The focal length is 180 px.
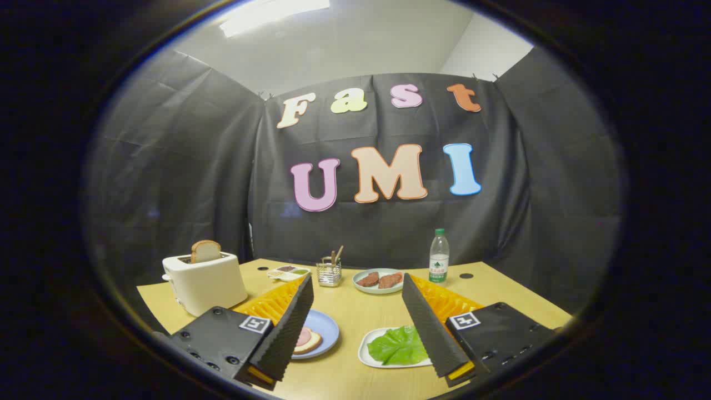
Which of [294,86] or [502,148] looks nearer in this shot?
[502,148]

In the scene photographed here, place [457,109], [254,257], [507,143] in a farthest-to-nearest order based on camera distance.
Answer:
[254,257] → [457,109] → [507,143]

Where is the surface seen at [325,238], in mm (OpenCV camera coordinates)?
(-189, 192, 962)

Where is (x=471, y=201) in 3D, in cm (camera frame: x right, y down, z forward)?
(56.3, -3.1, 80.1)

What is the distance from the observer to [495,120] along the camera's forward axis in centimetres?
77.6

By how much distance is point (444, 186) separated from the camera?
851mm

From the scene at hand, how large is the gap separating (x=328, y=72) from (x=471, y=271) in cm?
177.9

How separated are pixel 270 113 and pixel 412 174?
1.204 m

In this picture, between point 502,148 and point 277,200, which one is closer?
point 502,148

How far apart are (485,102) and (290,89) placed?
1507 millimetres

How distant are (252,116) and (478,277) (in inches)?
69.20

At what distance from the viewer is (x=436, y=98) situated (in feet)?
2.911

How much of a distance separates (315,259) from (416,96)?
1.294 m

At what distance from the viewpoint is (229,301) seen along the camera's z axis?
0.333 meters

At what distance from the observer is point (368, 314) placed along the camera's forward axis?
0.400m

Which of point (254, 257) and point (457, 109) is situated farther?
point (254, 257)

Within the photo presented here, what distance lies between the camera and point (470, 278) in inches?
20.85

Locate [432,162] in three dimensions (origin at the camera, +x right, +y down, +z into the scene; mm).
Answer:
(377, -267, 872)

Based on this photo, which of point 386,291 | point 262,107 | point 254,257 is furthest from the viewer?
point 262,107

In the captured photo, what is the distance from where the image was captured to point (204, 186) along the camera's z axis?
28.19 inches

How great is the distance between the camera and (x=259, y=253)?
1036 millimetres

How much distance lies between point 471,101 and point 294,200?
53.83 inches

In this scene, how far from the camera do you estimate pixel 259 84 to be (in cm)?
104.8
